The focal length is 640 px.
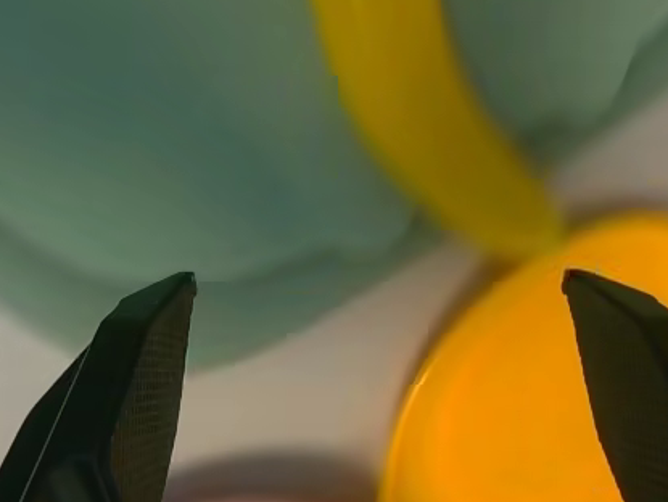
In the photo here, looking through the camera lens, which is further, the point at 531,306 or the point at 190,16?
the point at 531,306

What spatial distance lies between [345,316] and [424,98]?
0.274 ft

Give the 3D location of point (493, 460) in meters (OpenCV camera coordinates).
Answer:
(0.070, 0.092, 0.276)

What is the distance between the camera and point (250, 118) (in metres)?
0.196

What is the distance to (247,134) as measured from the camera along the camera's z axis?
197 millimetres

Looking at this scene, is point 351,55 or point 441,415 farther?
point 441,415

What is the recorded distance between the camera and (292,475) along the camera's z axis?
25.3 cm

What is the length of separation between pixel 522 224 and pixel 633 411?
0.452 ft

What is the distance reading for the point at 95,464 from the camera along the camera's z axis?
0.078 metres

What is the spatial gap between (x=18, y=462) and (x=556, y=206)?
223 millimetres

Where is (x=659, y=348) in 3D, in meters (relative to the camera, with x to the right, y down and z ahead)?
(0.049, 0.015, 0.095)

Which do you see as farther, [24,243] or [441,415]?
[441,415]

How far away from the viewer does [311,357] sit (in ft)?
0.775

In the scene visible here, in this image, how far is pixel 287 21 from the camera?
0.622ft

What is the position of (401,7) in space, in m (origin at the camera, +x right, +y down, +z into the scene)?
(0.020, -0.071, 0.185)

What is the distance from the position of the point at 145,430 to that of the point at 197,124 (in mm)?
118

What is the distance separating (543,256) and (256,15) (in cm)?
13.7

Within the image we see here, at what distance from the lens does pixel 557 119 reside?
0.778ft

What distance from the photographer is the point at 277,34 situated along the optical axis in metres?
0.190

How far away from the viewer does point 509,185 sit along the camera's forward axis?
223 mm

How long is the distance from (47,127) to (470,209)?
13.7cm
